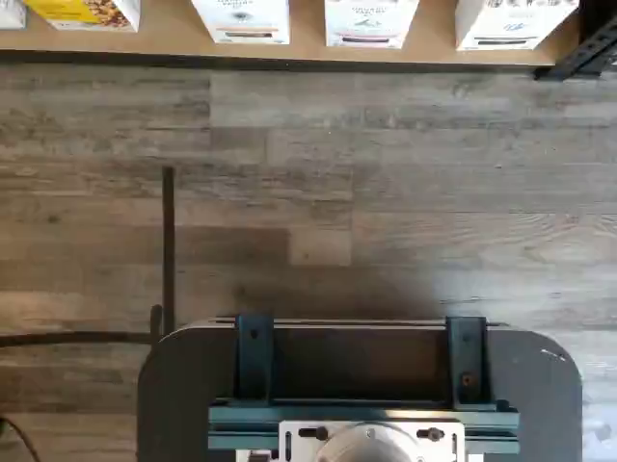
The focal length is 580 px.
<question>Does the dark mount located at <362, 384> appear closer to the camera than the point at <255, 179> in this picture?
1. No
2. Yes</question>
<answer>2</answer>
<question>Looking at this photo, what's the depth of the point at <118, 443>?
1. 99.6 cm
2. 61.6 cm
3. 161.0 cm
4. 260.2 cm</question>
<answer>1</answer>
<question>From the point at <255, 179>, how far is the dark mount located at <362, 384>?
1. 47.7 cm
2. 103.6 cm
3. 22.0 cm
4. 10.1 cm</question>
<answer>1</answer>
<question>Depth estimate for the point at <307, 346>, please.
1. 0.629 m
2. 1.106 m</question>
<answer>1</answer>
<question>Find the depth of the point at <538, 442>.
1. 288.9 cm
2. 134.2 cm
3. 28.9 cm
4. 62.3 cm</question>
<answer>4</answer>
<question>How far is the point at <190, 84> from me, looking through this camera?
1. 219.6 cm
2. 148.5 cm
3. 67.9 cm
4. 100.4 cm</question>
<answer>4</answer>
